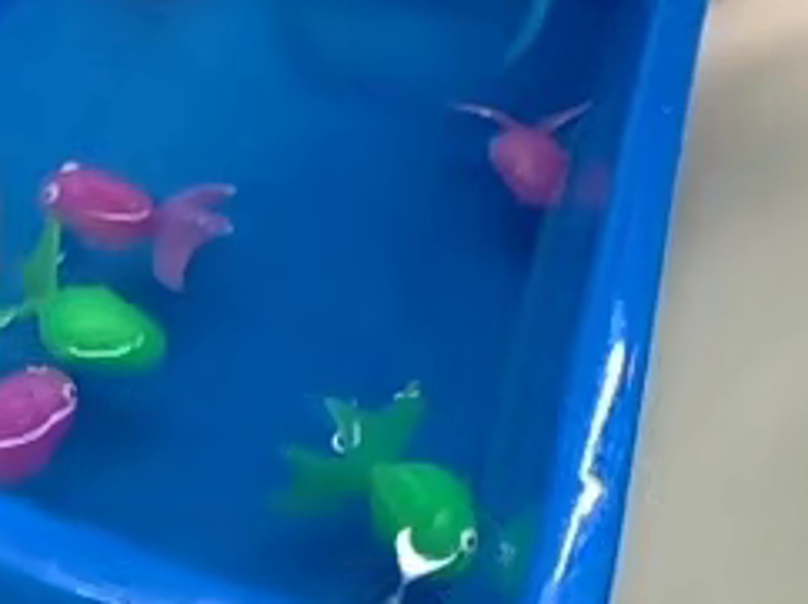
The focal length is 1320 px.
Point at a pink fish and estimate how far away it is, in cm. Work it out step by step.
Location: (111, 211)
Edges: (51, 216), (210, 238)
Size in pixels = sqrt((210 - 51)**2 + (238 - 216)**2) = 161 px
Actual size ~ 3.4 cm
Depth = focal length * actual size / size in pixels = 1320 * 3.4 / 161 = 27.9 cm
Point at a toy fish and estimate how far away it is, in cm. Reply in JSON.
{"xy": [95, 328], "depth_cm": 24.4}
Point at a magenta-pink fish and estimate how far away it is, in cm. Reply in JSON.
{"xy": [21, 418], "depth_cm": 22.9}
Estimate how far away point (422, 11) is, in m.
0.365
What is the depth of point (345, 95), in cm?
33.2
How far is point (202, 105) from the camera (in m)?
0.321
